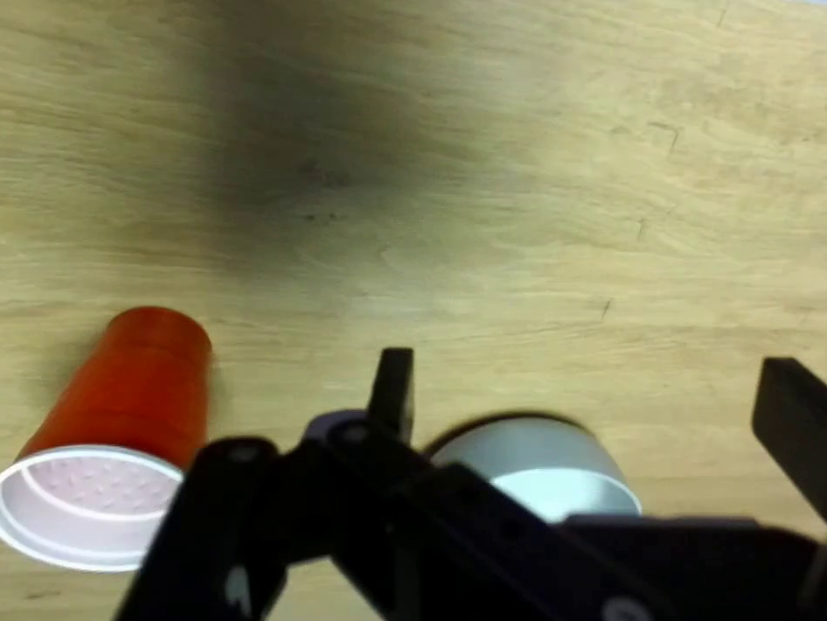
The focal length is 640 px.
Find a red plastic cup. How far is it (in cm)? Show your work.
Location: (79, 499)
Edge pixels: (44, 560), (178, 312)
Apparent size = √((178 - 44)² + (560 - 312)²) = 282 px
Real size ≈ 14.8 cm
Distance = focal length · real size / apparent size = 640 · 14.8 / 282 = 33.6 cm
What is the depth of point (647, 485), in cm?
58.5
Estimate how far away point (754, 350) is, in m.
0.491
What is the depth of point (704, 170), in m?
0.385
